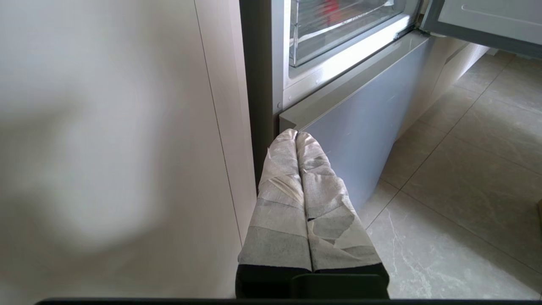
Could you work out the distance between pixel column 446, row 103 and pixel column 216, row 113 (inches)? ~74.8 inches.
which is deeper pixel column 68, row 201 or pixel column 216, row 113 Pixel column 216, row 113.
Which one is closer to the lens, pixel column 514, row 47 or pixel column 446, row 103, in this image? Pixel column 514, row 47.
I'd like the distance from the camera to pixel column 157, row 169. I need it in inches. ~14.9 inches.
